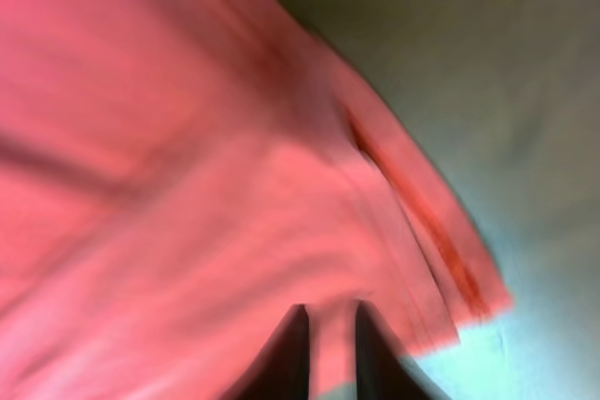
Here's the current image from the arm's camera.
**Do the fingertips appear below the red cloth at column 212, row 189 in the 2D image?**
Yes

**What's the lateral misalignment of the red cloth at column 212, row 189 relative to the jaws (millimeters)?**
Left by 48 millimeters

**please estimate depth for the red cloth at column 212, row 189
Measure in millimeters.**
Roughly 150 millimeters

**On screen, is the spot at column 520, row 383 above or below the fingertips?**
Below

